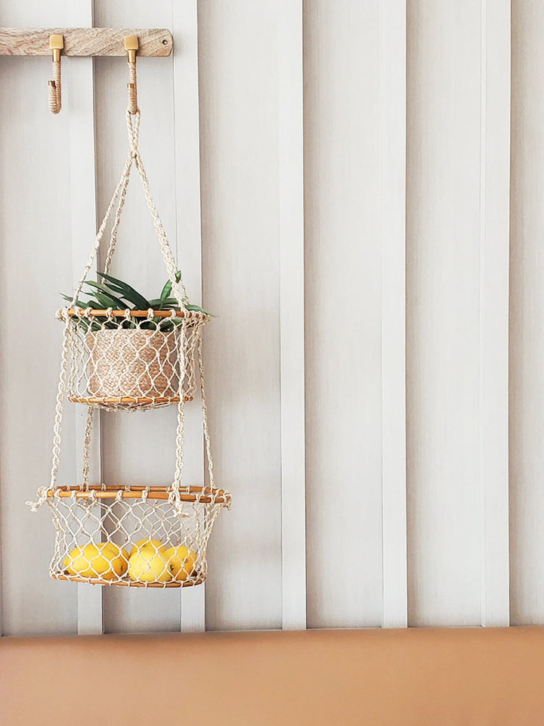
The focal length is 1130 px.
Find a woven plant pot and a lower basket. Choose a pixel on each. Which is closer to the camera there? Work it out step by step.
Woven plant pot: at (132, 364), depth ≈ 168.3 cm
Lower basket: at (134, 535), depth ≈ 187.4 cm
Comparison: 168.3 < 187.4
Closer: woven plant pot
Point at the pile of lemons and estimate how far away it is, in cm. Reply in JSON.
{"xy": [134, 562], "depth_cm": 170.2}
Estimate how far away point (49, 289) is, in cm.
187.8
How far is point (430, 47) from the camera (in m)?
1.91
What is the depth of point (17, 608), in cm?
186.9
